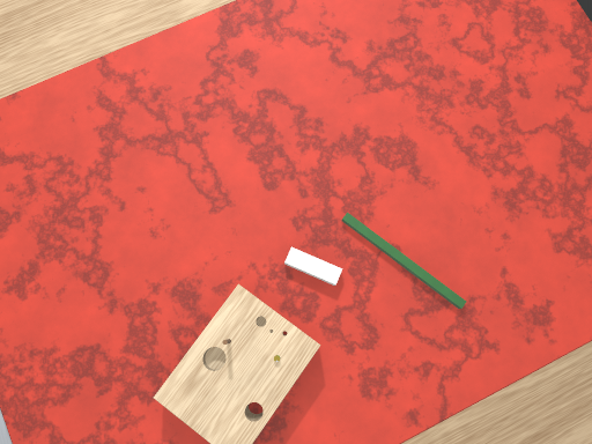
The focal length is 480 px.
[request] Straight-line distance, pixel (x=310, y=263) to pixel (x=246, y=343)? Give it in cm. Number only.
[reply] 14.7
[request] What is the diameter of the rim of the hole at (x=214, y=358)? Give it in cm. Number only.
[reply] 3.1
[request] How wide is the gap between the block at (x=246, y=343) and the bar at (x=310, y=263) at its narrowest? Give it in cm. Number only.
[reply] 6.5
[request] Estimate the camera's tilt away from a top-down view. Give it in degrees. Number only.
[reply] 12
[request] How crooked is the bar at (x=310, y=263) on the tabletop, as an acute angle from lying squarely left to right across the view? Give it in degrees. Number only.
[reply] 24
